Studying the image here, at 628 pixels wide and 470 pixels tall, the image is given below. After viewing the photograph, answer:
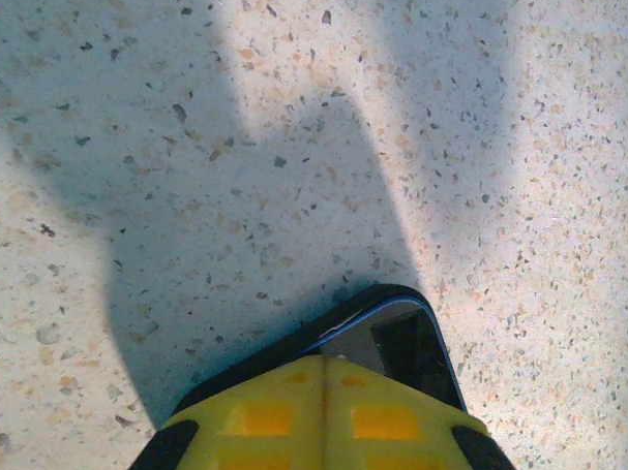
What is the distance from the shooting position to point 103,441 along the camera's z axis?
85 millimetres

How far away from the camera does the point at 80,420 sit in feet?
0.273

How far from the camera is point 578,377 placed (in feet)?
0.540

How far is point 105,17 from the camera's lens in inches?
3.22

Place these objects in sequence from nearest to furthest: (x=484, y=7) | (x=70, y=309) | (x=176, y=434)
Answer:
(x=176, y=434)
(x=70, y=309)
(x=484, y=7)

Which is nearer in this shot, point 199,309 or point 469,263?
point 199,309

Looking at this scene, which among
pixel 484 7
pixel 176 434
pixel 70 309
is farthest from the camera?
pixel 484 7

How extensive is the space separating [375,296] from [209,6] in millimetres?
81

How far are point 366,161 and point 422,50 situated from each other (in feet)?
0.130

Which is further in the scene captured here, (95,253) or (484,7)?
(484,7)

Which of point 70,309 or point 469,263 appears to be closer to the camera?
point 70,309

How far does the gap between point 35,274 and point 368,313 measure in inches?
2.97

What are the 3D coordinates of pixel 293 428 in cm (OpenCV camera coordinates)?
(-0.3, 3.1, 6.4)

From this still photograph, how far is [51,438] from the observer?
8.1 centimetres

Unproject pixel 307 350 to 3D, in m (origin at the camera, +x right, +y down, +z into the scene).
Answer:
(-0.001, 0.028, 0.098)

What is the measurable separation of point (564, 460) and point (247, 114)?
182 millimetres

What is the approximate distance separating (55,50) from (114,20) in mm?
13

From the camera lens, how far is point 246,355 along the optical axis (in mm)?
99

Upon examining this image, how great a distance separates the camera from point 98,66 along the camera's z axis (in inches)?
3.22

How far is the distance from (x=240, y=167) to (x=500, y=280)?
0.099 m

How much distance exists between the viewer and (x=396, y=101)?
11.6 cm

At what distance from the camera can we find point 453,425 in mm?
63

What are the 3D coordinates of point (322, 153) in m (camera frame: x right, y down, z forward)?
(0.002, -0.021, 0.106)
